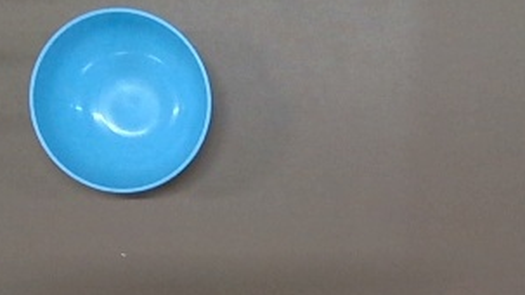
Of two statements, 'the blue bowl at pixel column 120, row 85 is left of the centre' and 'the blue bowl at pixel column 120, row 85 is right of the centre', which is false, the first or the second? Answer: The second
After exchanging the two side halves of this picture, would the left half contain the blue bowl at pixel column 120, row 85? Answer: No
